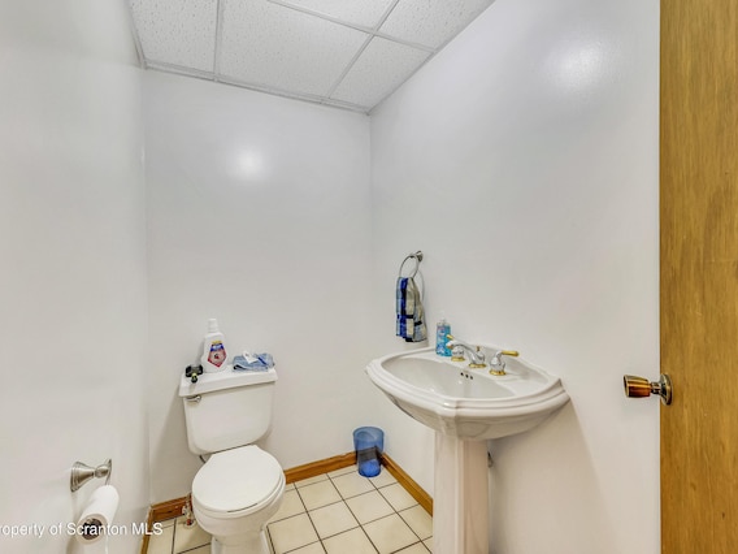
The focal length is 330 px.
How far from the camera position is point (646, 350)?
36.3 inches

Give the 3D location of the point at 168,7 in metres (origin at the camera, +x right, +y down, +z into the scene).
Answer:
(-0.81, -1.08, 1.30)

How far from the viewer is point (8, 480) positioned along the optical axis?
0.45m

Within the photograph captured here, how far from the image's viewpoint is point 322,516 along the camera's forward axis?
1727 millimetres

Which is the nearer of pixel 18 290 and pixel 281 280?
pixel 18 290

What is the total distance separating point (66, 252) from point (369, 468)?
1983 millimetres

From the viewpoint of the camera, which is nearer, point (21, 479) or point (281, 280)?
point (21, 479)

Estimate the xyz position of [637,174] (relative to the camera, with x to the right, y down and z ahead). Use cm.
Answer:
(72, -27, 94)

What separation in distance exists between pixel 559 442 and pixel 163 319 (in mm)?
1820

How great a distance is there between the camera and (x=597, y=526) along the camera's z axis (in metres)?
1.04

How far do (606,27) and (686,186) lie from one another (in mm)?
683

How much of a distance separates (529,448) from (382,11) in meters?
1.79

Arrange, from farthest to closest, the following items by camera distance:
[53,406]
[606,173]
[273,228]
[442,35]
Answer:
[273,228], [442,35], [606,173], [53,406]

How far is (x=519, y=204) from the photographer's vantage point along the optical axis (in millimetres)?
1283

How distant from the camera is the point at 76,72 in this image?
0.75m

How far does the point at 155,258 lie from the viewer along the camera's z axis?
1665 millimetres

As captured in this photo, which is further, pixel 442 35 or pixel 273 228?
pixel 273 228

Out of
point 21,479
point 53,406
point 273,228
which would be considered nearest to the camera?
point 21,479

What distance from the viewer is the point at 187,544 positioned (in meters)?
1.55

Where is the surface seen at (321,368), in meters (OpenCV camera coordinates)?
(-0.31, 0.58, 2.11)

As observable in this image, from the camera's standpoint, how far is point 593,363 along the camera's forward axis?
1.05 m

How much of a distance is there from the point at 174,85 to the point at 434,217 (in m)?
1.53

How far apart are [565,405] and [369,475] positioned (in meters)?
1.39
